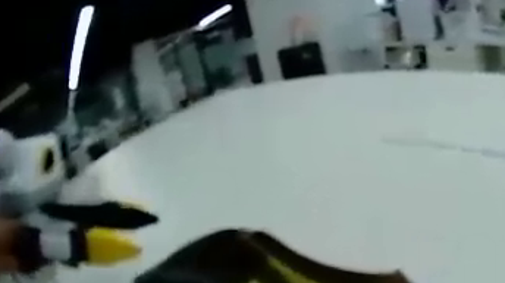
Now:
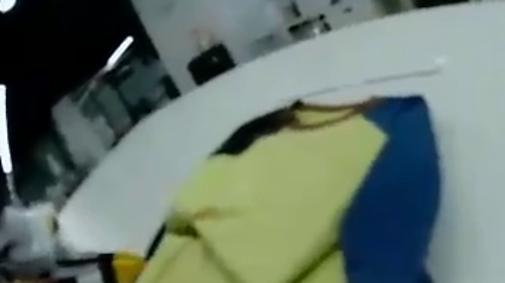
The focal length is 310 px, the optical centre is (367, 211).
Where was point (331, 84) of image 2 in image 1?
[443, 136]
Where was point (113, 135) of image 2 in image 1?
[184, 93]
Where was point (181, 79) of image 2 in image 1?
[267, 64]
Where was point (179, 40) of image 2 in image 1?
[276, 25]
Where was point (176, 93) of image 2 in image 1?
[259, 77]
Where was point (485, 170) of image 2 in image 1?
out of view
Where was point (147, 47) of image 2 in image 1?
[243, 21]
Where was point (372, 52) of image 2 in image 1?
[486, 112]
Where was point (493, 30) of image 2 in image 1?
out of view
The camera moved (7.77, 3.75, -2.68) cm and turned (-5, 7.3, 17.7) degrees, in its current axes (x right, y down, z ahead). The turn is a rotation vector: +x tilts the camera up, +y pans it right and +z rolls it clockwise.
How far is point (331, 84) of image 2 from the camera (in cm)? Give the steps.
In image 1: (443, 136)
Lens distortion: too large to triangulate
Depth by eye ≈ 51.2 cm
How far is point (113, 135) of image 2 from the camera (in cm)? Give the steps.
In image 1: (184, 93)
Lens distortion: too large to triangulate
Depth by eye ≈ 427.6 cm
